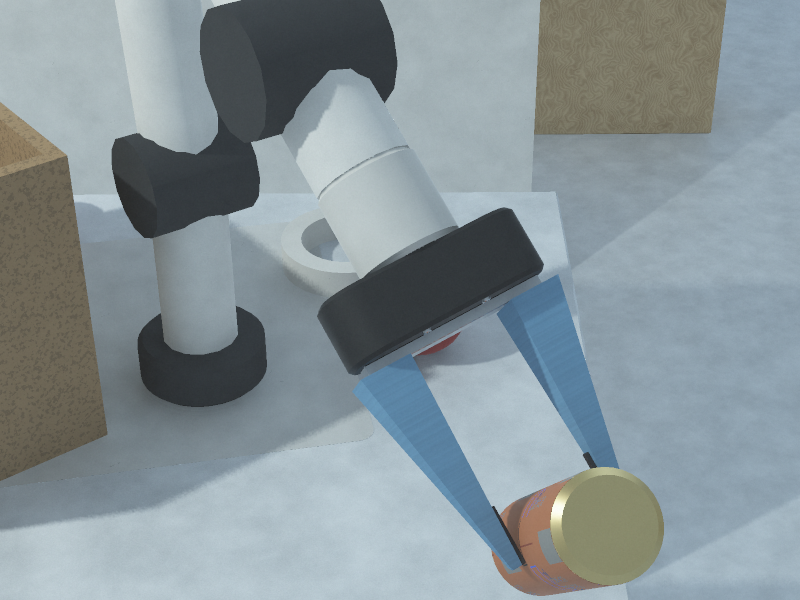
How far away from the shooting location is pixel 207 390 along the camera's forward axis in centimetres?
106.7

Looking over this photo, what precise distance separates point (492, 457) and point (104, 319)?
0.340 meters

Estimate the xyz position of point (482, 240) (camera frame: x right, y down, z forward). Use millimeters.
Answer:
(41, -29, 740)

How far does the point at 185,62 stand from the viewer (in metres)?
0.964

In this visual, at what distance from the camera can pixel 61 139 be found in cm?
169.7

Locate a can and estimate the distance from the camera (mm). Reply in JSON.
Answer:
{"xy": [583, 533], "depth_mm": 672}

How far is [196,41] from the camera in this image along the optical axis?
966 mm

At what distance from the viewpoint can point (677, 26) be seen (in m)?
3.323

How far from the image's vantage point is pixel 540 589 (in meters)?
0.756

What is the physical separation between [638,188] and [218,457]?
2.343 meters

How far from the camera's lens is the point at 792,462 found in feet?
8.142

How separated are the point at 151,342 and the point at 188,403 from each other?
0.053 meters

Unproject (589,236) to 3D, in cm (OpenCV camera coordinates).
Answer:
(38.9, -13.0, 309.0)

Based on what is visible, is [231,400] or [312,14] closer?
[312,14]

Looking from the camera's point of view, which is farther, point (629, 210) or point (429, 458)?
point (629, 210)

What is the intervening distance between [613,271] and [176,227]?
205.2cm

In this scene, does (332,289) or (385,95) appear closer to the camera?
(385,95)

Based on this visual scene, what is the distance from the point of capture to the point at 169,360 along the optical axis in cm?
106.7
